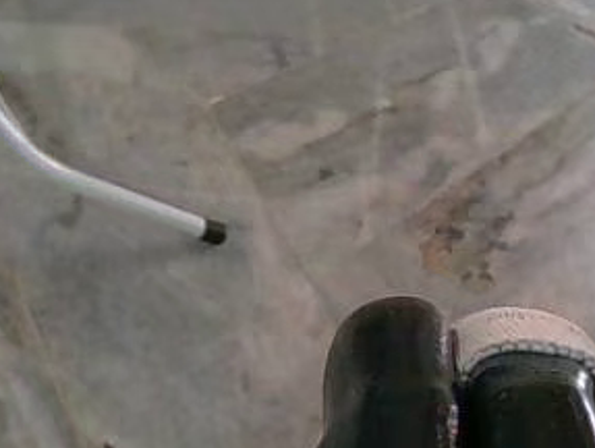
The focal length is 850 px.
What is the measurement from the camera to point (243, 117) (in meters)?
1.188

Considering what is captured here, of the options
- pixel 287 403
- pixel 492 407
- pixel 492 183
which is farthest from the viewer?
pixel 492 183

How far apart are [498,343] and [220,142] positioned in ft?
3.537

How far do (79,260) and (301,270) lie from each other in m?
0.253

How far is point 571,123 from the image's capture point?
4.434 ft

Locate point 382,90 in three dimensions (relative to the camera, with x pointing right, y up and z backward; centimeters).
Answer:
(13.3, 20.2, -129.5)

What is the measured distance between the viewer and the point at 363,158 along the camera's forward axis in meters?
1.182

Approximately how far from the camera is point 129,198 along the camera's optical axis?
0.944 m

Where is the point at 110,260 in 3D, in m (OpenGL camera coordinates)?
(-0.207, -0.043, -0.976)

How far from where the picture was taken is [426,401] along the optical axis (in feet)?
0.236

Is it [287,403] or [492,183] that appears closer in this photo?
[287,403]

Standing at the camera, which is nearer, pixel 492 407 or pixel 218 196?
pixel 492 407

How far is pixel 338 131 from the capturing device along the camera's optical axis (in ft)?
3.966

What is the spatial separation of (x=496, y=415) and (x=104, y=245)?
949mm

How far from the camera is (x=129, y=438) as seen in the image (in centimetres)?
83.4

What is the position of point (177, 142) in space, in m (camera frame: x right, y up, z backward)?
(-0.152, 0.104, -1.128)

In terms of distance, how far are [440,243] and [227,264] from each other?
0.945ft

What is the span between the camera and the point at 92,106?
1.141 m

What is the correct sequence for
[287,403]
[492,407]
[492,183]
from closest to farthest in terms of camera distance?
[492,407] → [287,403] → [492,183]

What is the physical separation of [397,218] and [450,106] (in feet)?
0.920

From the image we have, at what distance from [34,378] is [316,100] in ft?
1.926

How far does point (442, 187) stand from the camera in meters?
1.173
